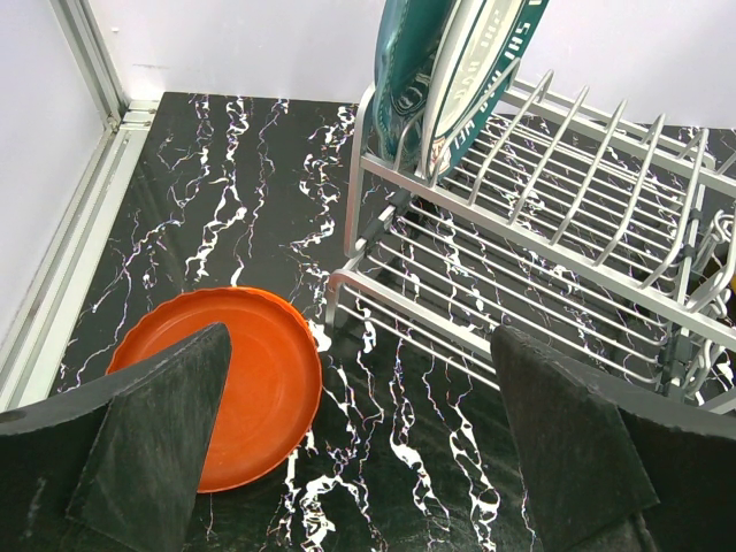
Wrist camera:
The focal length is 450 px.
distance left right from fingers to the red-orange plate at (259, 380), in centimetres? A rough figure will do.
=> 10 cm left.
lateral delta fingertips to the cream plate at (489, 46)
In centimetres, please. A rough figure will do.
=> 9 cm right.
what's the forward distance to the red-orange plate at (259, 380) from the fingertips along the tool axis
In centimetres, please. A rough figure will do.
=> Roughly 11 cm.
For the teal plate at (403, 58), what's the left/right correction for the gripper, in centimetres? A rough figure will do.
=> It's 2 cm right.
